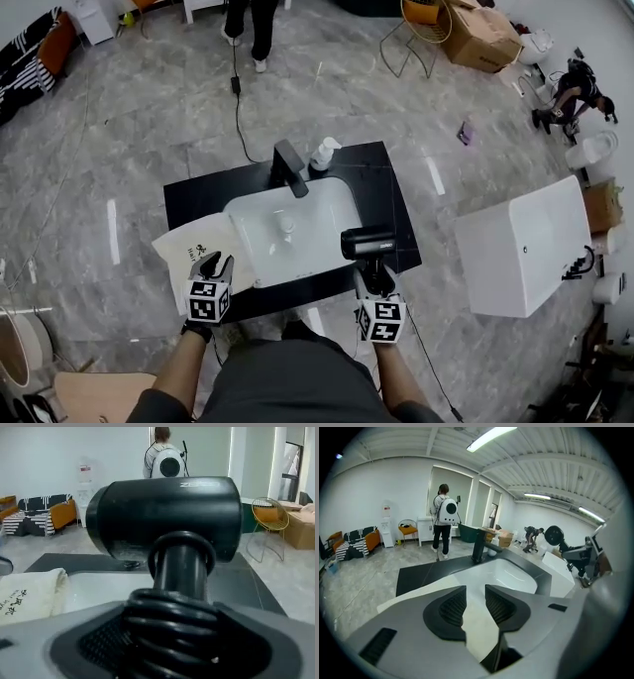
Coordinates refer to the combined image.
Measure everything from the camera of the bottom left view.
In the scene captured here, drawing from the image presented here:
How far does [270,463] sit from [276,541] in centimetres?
170.2

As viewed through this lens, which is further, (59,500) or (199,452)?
(59,500)

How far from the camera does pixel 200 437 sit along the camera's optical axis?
2145mm

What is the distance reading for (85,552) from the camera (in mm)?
2067

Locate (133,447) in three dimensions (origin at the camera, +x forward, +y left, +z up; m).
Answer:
(2.257, 0.464, 1.825)

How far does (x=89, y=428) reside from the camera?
207.4 centimetres

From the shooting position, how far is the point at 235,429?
194.6 cm

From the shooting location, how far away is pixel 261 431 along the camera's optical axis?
6.317 ft

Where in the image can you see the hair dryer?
(163,518)

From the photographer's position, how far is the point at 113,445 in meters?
2.242

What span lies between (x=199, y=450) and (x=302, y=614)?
282.5 cm

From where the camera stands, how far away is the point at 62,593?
405mm

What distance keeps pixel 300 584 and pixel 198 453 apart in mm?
2580

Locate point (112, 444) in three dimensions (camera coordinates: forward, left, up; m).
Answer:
(2.234, 0.849, 1.884)

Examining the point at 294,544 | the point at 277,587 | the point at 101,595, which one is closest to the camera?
the point at 101,595

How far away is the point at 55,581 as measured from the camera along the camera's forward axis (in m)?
0.395

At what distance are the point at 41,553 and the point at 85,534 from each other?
0.802 metres

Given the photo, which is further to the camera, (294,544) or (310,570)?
(294,544)
